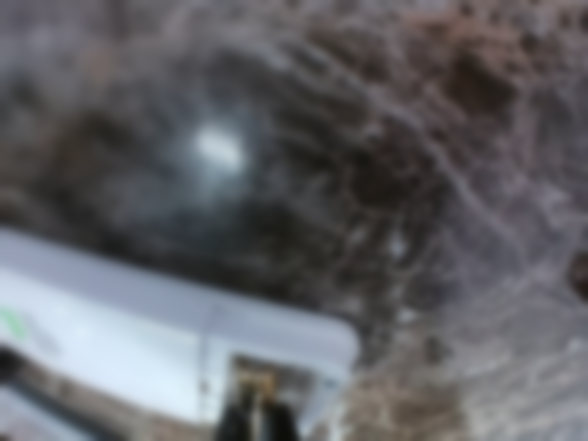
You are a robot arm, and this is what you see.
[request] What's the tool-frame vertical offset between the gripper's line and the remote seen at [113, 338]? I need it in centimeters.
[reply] Up 3 centimeters
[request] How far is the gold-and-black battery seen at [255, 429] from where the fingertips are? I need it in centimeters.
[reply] 1 centimeter
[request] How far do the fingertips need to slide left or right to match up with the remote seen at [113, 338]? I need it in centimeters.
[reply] Left 3 centimeters
